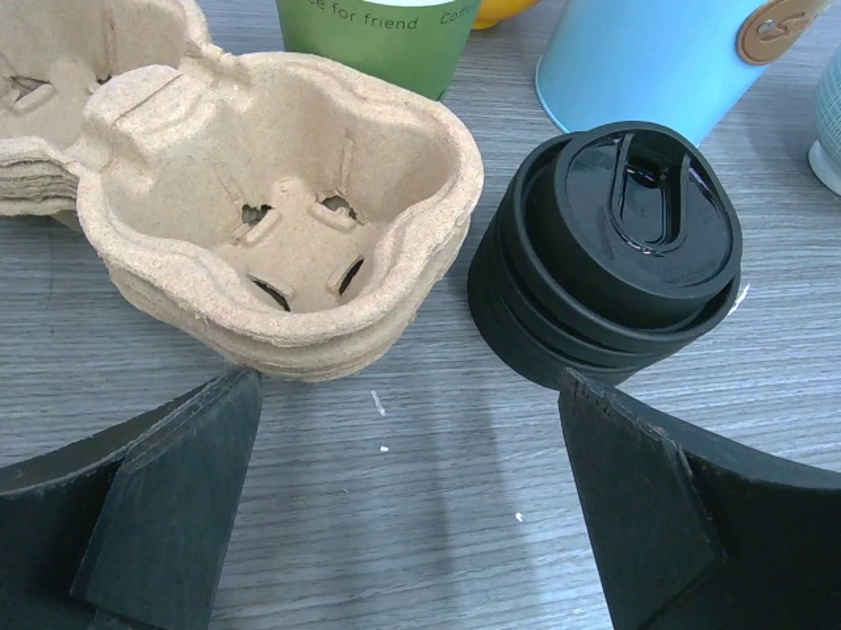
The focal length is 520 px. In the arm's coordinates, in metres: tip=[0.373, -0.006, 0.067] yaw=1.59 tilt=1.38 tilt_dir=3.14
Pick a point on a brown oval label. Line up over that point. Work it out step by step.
Brown oval label: pixel (778, 22)
Where the gripper would land: (391, 432)
Offset right in the image ≈ 0.146 m
Offset up in the image ≈ 0.150 m
Image right, in the arm's axes = (cos(yaw), sin(yaw)) = (cos(1.59), sin(1.59)) = (-0.019, 1.000)
Image up, in the arm's axes = (-sin(yaw), cos(yaw)) = (-1.000, -0.019)
Move = offset right × image right + offset up × image up = 0.146 × (-0.019, 1.000) + 0.150 × (-1.000, -0.019) = (-0.153, 0.143) m
New position = tip + move = (0.373, -0.006) + (-0.153, 0.143) = (0.220, 0.137) m
Distance to move = √((-0.153)² + 0.143²) = 0.209 m
Already lined up (within 0.02 m)? 0.209 ≥ 0.02, so no
